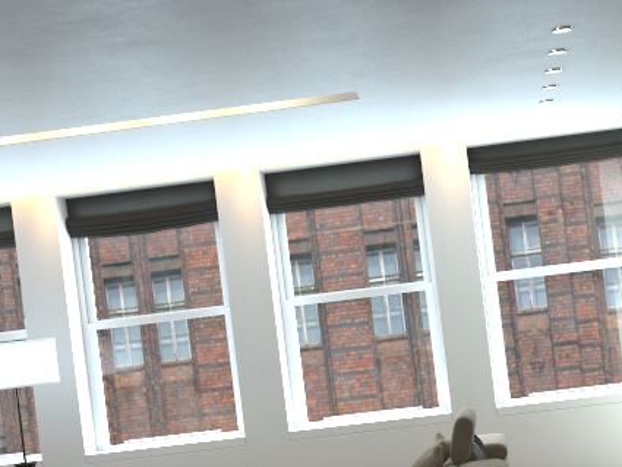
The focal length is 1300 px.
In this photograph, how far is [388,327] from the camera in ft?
38.4

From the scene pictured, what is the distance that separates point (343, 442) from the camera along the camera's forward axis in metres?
11.4

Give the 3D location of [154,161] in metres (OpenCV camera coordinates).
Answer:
(-1.22, -0.56, 10.45)

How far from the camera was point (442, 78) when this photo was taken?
323 inches

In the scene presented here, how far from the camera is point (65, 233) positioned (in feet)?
39.4

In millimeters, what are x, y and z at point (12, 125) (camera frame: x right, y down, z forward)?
(-1829, -658, 8291)

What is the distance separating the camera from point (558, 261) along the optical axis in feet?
37.9

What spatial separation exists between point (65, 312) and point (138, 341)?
2.33 feet

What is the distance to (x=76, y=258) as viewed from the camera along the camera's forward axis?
39.9ft

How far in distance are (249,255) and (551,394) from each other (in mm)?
2961

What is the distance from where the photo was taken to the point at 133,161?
10.3m

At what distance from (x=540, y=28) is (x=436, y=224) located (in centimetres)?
440

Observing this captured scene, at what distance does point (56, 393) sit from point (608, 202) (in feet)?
17.1

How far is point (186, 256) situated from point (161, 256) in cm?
23

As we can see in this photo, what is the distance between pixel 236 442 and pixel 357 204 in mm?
2393

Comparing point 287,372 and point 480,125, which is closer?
point 480,125

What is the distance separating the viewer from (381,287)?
38.6 feet

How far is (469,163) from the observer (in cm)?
1156

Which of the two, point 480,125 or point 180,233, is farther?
point 180,233

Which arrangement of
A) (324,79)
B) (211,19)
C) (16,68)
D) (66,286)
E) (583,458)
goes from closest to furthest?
(211,19) → (16,68) → (324,79) → (583,458) → (66,286)

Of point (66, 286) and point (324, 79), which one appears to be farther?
point (66, 286)

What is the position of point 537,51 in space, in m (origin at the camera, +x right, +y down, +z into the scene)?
(1.35, -1.08, 7.70)

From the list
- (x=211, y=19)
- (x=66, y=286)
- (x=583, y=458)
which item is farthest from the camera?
(x=66, y=286)
